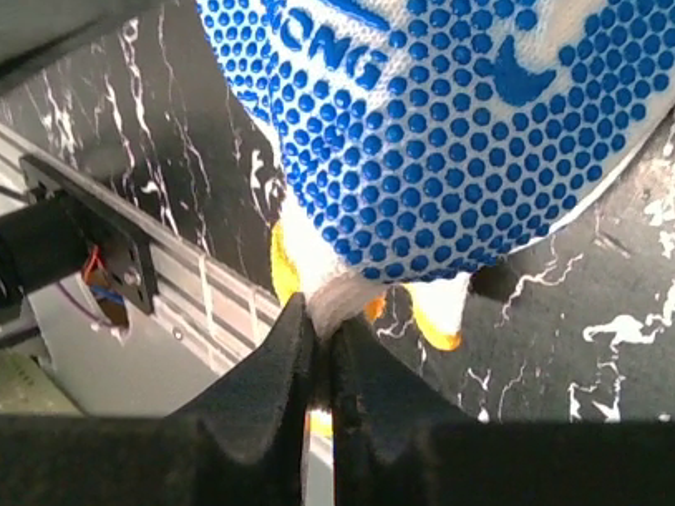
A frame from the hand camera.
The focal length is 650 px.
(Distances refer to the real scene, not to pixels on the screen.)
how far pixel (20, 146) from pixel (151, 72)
28.8 cm.
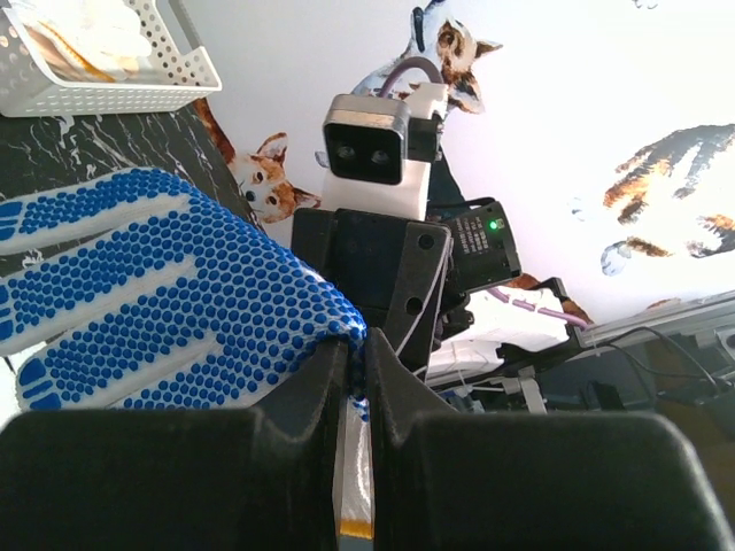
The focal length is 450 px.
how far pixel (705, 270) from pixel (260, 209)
76.9 cm.
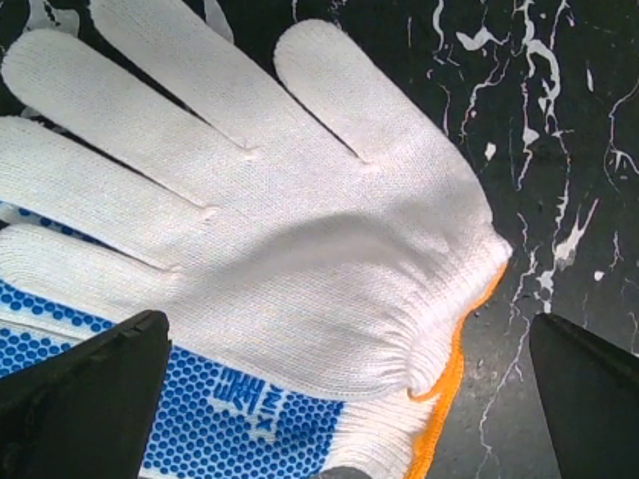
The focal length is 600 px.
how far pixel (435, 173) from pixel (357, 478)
14.6 cm.
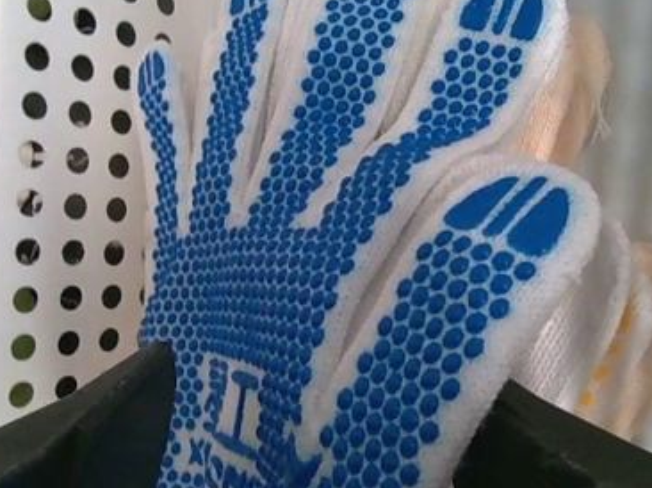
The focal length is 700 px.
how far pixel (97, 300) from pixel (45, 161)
4.8 cm.
